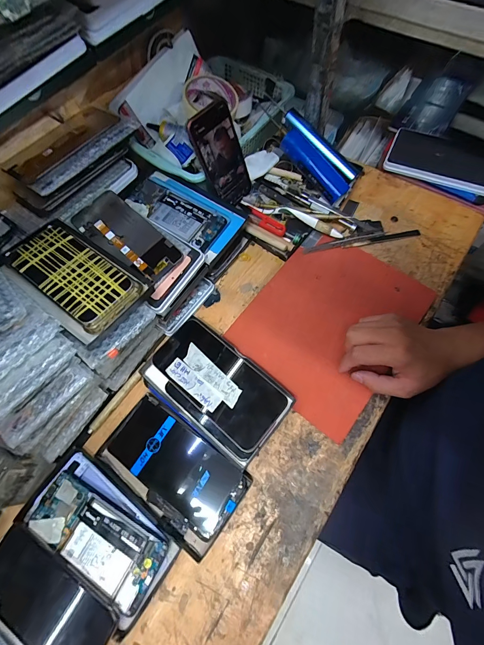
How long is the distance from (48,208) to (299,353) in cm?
39.0

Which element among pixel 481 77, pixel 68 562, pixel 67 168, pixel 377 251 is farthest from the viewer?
pixel 481 77

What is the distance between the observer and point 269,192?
508mm

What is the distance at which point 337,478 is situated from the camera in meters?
0.37

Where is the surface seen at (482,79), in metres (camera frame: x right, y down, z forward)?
(0.425, -0.429, 0.521)

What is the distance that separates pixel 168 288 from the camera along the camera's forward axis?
0.41 meters

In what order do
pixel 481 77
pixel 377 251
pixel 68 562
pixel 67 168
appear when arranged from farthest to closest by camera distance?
pixel 481 77 > pixel 377 251 > pixel 67 168 > pixel 68 562

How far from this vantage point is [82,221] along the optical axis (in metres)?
0.42

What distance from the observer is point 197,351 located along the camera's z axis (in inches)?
15.95

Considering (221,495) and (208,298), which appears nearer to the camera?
(221,495)

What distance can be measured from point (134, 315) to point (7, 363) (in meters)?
0.12

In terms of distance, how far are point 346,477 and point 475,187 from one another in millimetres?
488

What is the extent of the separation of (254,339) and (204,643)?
0.32m

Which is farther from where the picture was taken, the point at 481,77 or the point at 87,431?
the point at 481,77

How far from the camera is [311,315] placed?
44.5 centimetres

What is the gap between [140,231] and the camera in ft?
1.36

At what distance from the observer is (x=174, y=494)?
366mm

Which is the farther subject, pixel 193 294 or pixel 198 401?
pixel 193 294

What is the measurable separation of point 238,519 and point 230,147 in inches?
19.24

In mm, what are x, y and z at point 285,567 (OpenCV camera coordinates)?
(47, 261, 347)

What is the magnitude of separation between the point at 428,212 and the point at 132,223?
44.3 cm

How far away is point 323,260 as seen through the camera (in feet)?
1.52

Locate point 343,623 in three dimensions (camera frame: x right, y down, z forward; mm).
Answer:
(268, 790, 855)
